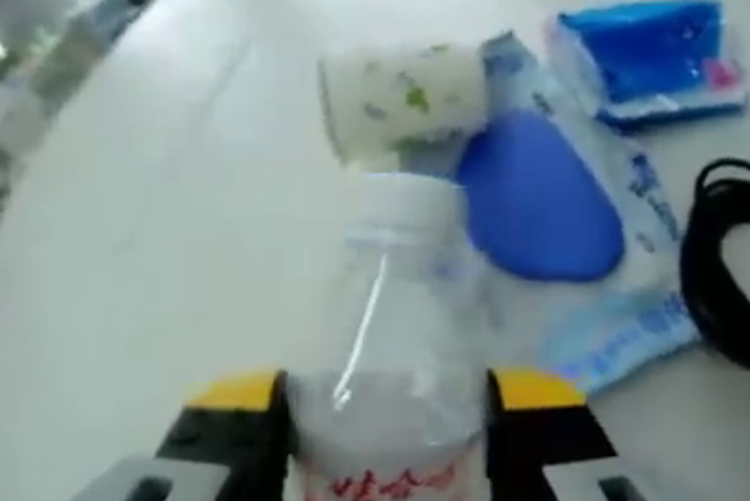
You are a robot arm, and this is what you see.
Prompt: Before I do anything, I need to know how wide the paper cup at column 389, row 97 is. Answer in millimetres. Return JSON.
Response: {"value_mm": 47}

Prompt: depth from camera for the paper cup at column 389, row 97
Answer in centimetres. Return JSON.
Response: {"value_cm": 18.4}

